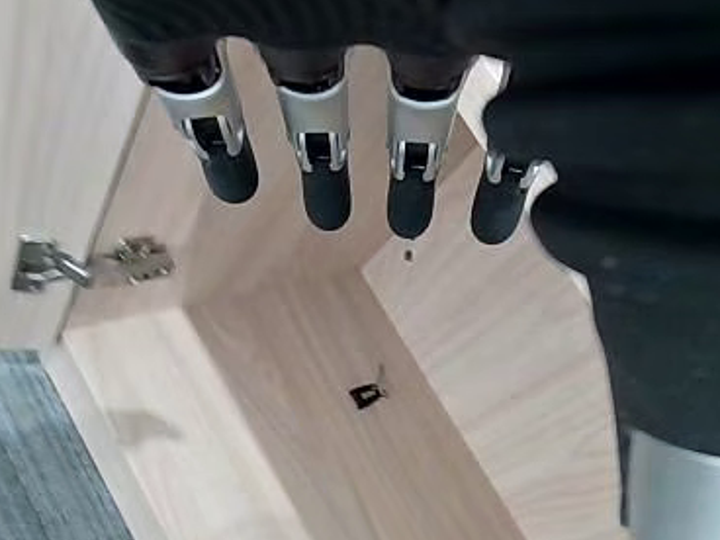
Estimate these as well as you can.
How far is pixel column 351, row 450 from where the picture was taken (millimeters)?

542 millimeters.

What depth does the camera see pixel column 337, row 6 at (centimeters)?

7.9 centimeters.

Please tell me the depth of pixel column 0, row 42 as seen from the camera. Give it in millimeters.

287 millimeters.

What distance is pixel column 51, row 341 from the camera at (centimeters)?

47.2 centimeters.

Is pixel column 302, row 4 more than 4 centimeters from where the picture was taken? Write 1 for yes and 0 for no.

1

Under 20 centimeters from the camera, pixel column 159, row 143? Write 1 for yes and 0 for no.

0

